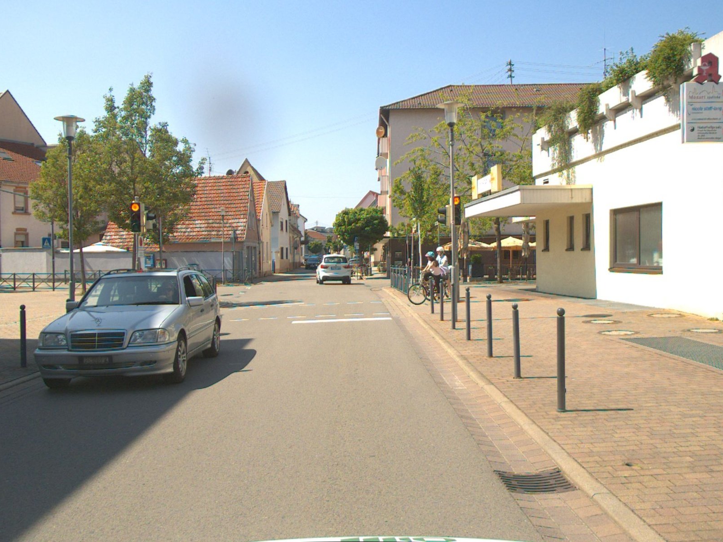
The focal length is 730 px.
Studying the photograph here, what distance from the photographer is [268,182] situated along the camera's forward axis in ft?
206

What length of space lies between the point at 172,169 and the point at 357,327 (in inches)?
574

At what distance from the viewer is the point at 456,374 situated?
32.4 feet

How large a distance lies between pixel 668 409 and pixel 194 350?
6.26 m

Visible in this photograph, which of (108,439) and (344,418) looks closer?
(108,439)

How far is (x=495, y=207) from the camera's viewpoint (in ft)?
76.2

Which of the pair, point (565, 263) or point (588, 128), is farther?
point (565, 263)

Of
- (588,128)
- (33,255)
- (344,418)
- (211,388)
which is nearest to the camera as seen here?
(344,418)

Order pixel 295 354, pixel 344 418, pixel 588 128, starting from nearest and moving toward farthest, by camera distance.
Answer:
pixel 344 418 → pixel 295 354 → pixel 588 128

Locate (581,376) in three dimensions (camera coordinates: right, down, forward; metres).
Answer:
(2.69, 1.23, 8.93)

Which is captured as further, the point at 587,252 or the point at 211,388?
the point at 587,252

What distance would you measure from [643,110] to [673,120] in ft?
4.84

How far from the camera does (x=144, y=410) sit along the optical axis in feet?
24.9

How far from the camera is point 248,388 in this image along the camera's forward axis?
8740 mm

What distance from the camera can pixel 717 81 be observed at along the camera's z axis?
1336 centimetres

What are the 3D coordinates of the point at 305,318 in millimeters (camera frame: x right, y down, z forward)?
(-1423, 1135, 18430)

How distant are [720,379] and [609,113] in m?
11.8

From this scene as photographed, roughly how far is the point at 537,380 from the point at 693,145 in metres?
8.76

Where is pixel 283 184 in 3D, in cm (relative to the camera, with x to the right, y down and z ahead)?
(-812, -853, 7580)

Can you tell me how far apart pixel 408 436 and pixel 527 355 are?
15.5 feet

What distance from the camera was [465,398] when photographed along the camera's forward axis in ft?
27.1

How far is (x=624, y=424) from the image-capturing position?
6.58 meters

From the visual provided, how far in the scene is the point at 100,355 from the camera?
8762 mm
